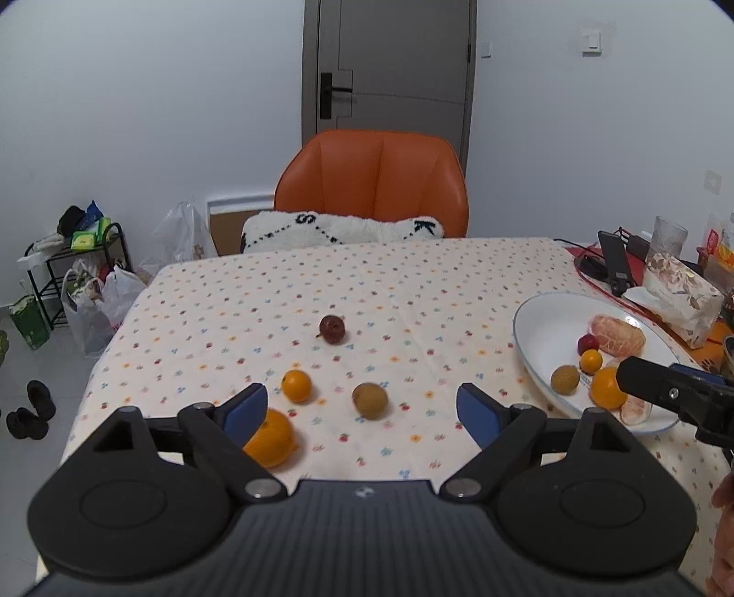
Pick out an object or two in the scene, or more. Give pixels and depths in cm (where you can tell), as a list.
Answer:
- large orange (271, 436): 19.4 cm
- brown round fruit (369, 401): 24.0 cm
- dark red fruit (332, 329): 31.3 cm
- white cushion (341, 232): 74.4 cm
- rack (52, 289)
- orange chair (371, 183): 81.5 cm

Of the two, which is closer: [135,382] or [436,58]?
[135,382]

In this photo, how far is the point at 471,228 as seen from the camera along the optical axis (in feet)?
5.726

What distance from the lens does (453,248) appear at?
52.8 centimetres

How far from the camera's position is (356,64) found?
1307 mm

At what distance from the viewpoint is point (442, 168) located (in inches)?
28.69

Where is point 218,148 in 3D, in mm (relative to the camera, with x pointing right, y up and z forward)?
(-689, 747, 1384)

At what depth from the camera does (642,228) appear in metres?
0.742

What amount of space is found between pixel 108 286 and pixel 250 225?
85.3 cm

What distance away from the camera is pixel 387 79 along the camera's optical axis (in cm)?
137.8

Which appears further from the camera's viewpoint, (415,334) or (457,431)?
(415,334)

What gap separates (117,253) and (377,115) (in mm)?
1485

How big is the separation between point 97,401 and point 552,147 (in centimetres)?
144.8

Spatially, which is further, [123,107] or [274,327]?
[123,107]

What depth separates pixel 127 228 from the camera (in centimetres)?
143.5

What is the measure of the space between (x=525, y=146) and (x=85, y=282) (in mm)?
2049

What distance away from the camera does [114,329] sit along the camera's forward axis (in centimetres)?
114.7

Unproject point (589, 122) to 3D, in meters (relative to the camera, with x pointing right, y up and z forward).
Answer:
(0.763, 0.624, 0.845)
